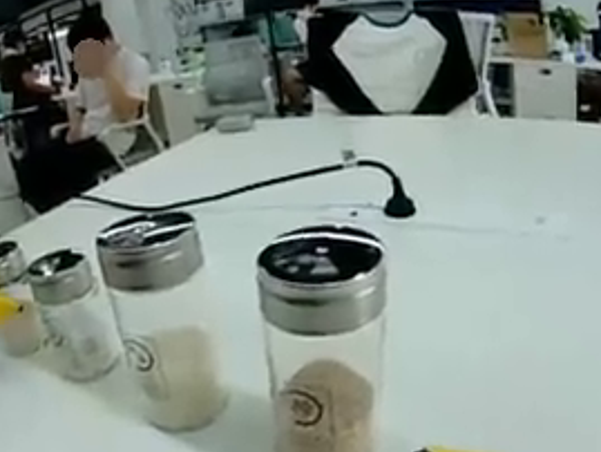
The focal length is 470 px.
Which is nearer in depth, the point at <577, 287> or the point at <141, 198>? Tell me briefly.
The nearer one is the point at <577, 287>.
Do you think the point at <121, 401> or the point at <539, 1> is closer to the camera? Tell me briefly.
The point at <121, 401> is nearer the lens.
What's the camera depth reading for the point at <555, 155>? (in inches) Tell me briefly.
The point at <555, 155> sits about 27.5 inches away.
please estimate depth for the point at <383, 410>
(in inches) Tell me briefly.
I'd estimate 10.4 inches.
